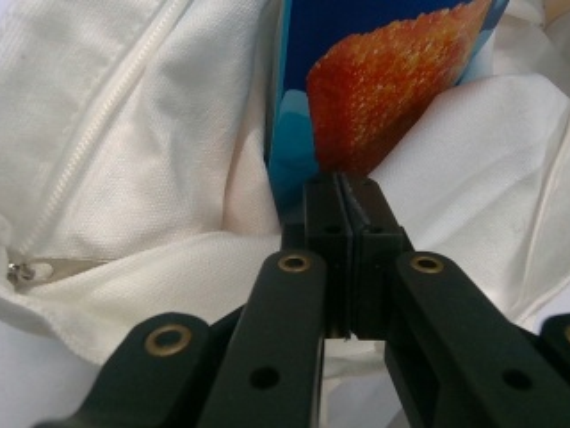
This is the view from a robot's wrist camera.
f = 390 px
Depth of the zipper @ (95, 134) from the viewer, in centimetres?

16.0 centimetres.

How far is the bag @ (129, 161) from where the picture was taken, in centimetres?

15.0 centimetres.

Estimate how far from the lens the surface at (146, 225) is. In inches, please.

5.6 inches.

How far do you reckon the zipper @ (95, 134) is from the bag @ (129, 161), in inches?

0.9 inches.

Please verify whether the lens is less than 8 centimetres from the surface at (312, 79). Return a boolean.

False

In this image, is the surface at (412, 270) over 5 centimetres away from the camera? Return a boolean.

True

